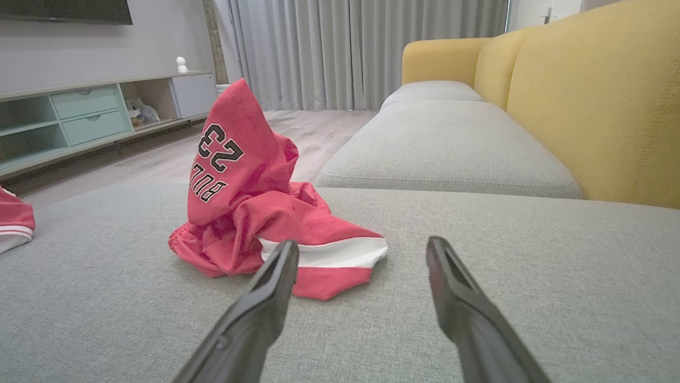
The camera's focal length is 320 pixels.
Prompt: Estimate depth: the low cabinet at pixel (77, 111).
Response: 192.2 centimetres.

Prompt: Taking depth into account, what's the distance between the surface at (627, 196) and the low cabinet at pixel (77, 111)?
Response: 251.7 centimetres.

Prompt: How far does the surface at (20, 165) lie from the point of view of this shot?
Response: 163.6 centimetres.

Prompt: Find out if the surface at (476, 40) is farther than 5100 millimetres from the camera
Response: Nope.

